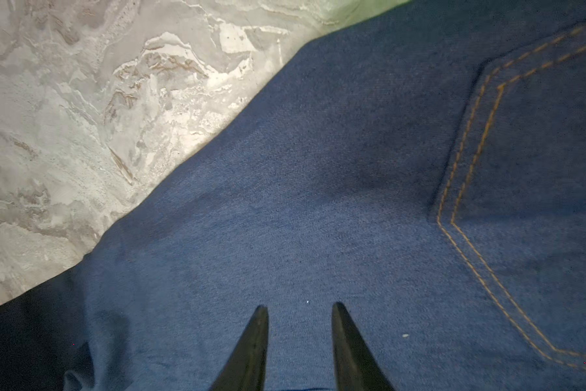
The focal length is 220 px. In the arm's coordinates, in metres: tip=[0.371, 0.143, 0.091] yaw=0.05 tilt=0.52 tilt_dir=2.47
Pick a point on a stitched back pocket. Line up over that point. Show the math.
Stitched back pocket: pixel (541, 203)
Where the gripper would land: (331, 256)
Error right in the picture ≈ 0.098 m
Error up in the picture ≈ 0.045 m
Picture right, in the arm's axes = (cos(yaw), sin(yaw)) = (cos(0.05), sin(0.05)) = (0.999, 0.050)
Picture up, in the arm's axes = (-sin(yaw), cos(yaw)) = (-0.050, 0.999)
Move = error right * picture right + error up * picture up = 0.098 * (0.999, 0.050) + 0.045 * (-0.050, 0.999) = (0.096, 0.050) m
Target = tip + move = (0.371, 0.143) + (0.096, 0.050) = (0.467, 0.193) m
Length of the move = sqrt(0.096^2 + 0.050^2) = 0.108 m
Lined up already (within 0.02 m)? 0.108 >= 0.02, so no
